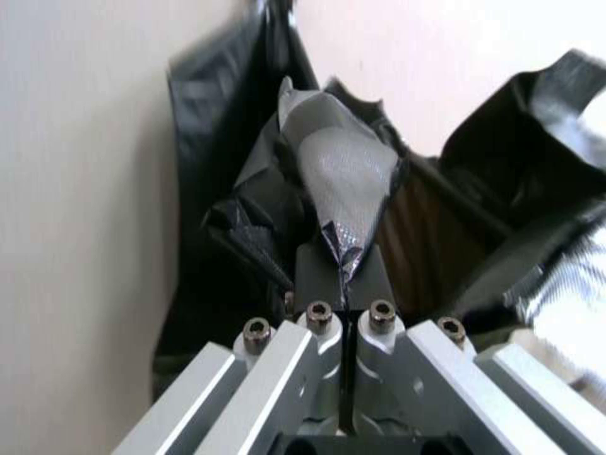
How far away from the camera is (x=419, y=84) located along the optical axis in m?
0.544

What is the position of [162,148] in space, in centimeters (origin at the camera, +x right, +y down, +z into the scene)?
(-16.2, -6.9, 35.9)

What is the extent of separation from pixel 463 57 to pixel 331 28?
1.011 ft

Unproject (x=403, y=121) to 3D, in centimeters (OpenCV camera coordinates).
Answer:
(18.1, -14.2, 54.5)

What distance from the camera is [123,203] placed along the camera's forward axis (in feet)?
1.162

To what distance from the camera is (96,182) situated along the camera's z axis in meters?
0.336

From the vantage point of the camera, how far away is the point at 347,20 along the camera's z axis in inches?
17.63

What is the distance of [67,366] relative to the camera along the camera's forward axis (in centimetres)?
36.1

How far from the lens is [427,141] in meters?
0.586

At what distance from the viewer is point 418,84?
543mm

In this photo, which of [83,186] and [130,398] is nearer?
[83,186]

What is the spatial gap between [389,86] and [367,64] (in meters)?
0.056

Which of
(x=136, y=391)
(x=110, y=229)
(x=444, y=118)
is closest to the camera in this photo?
(x=110, y=229)

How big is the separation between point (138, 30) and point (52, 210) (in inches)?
6.67

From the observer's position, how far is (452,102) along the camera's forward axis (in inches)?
23.52

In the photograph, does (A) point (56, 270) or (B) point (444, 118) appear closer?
(A) point (56, 270)

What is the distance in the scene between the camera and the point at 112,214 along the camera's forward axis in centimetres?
35.2

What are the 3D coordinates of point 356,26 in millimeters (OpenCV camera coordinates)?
(83, -226, 457)

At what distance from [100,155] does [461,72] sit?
61.1cm

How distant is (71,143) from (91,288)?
0.125 metres

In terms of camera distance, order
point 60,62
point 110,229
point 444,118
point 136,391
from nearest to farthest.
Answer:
point 60,62
point 110,229
point 136,391
point 444,118

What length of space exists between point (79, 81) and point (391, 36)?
1.412ft

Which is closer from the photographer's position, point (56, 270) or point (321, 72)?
point (56, 270)
